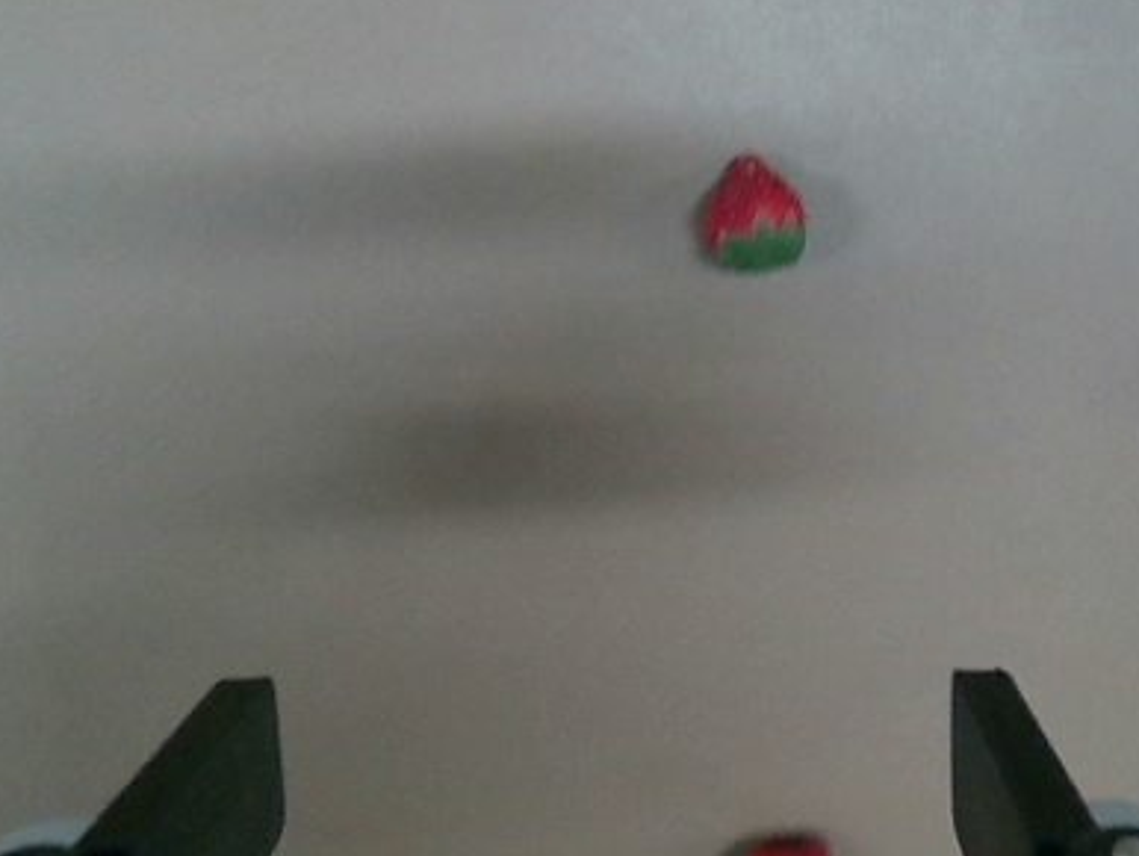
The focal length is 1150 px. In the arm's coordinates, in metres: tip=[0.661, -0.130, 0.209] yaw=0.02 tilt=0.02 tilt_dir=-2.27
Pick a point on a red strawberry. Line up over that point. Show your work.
Red strawberry: at (750, 228)
Spot straight below the gripper: (664, 364)
Error right in the picture ≈ 0.027 m
Error up in the picture ≈ 0.047 m
Picture right, in the arm's axes = (cos(yaw), sin(yaw)) = (cos(0.02), sin(0.02)) = (1.000, 0.020)
Picture up, in the arm's axes = (-sin(yaw), cos(yaw)) = (-0.020, 1.000)
Move = error right · picture right + error up · picture up = 0.027 · (1.000, 0.020) + 0.047 · (-0.020, 1.000) = (0.026, 0.048) m
New position = tip + move = (0.661, -0.130) + (0.026, 0.048) = (0.687, -0.082) m
Length of the move = √(0.026² + 0.048²) = 0.055 m
Lined up to begin with (within 0.02 m)? 0.055 ≥ 0.02, so no
